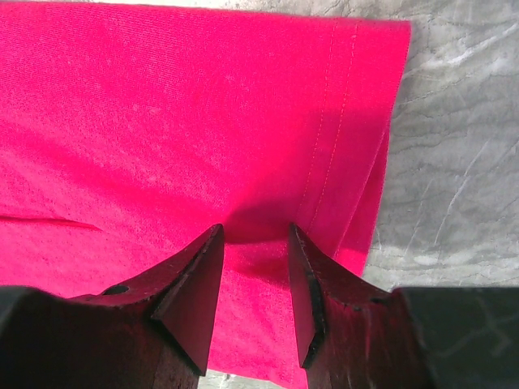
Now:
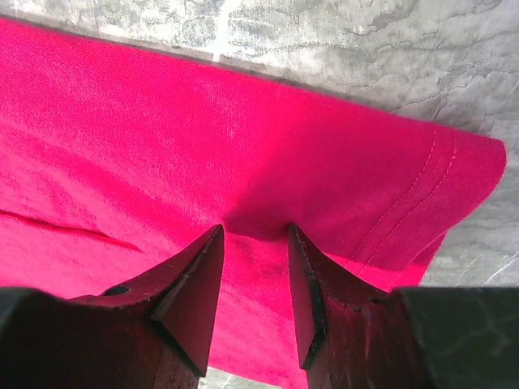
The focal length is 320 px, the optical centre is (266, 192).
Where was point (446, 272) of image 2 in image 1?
[404, 208]
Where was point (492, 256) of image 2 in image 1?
[444, 179]
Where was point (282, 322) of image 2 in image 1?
[254, 298]
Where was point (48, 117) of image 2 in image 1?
out of view
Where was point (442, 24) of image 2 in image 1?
out of view
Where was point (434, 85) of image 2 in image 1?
out of view
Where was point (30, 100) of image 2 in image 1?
out of view
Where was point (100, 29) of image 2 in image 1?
out of view
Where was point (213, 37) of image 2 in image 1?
out of view
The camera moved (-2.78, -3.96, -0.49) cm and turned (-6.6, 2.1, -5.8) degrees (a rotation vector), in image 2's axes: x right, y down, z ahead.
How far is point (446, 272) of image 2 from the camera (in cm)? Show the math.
In image 1: (404, 208)
Lens distortion: small
With the camera's turn undone = (404, 208) rotated by (6.6, -2.1, 5.8) degrees = (390, 184)
Shift in y = 184 - 272 = -88 px
Pixels from centre = 184 - 192 = -8 px
Depth = (focal length × move down - pixels from centre × move ahead) / shift = (320 × (-3.96) - (-8) × (-0.49)) / (-88) = (-1267.2 - 3.92) / (-88) = -1271.12 / (-88) = 14.4 cm
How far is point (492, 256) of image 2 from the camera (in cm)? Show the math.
In image 1: (444, 179)
Lens distortion: small
With the camera's turn undone = (444, 179) rotated by (6.6, -2.1, 5.8) degrees = (433, 160)
Shift in y = 160 - 256 = -96 px
Pixels from centre = 160 - 192 = -32 px
Depth = (focal length × move down - pixels from centre × move ahead) / shift = (320 × (-3.96) - (-32) × (-0.49)) / (-96) = (-1267.2 - 15.68) / (-96) = -1282.88 / (-96) = 13.4 cm
